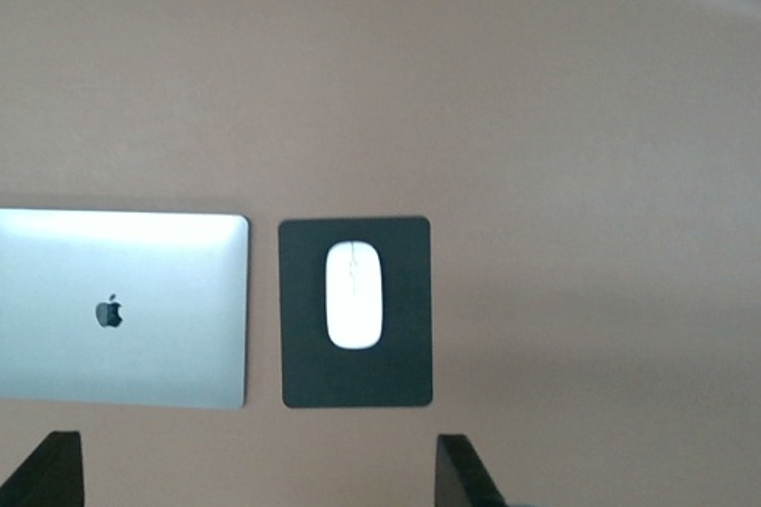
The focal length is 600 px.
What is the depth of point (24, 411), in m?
0.674
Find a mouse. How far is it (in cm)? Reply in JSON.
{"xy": [354, 295], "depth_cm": 63.7}
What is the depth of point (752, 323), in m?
0.639
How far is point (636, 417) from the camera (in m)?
0.648
